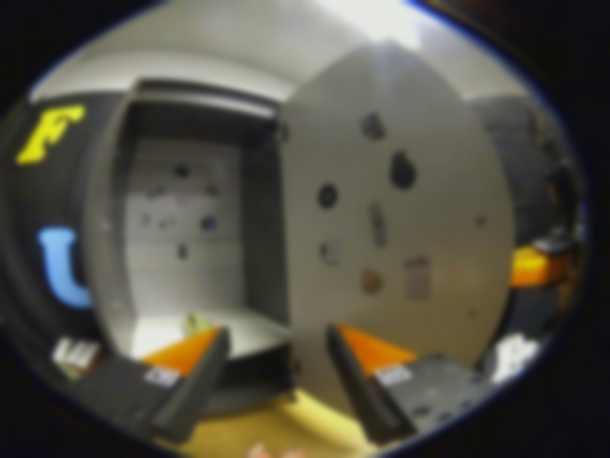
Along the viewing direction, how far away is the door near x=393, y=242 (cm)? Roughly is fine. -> roughly 24 centimetres
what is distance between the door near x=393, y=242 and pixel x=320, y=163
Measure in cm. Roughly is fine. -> roughly 19 centimetres
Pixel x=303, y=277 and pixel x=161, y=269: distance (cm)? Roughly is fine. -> roughly 40 centimetres
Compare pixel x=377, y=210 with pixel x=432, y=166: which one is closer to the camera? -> pixel x=432, y=166
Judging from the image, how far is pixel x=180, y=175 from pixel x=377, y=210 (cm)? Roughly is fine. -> roughly 55 centimetres
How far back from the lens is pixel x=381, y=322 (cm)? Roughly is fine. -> roughly 24 centimetres
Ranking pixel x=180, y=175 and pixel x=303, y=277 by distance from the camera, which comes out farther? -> pixel x=180, y=175
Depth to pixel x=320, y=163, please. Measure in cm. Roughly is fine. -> roughly 33 centimetres
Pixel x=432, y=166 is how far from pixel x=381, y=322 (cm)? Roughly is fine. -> roughly 23 centimetres
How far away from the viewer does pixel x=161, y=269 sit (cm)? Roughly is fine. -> roughly 45 centimetres
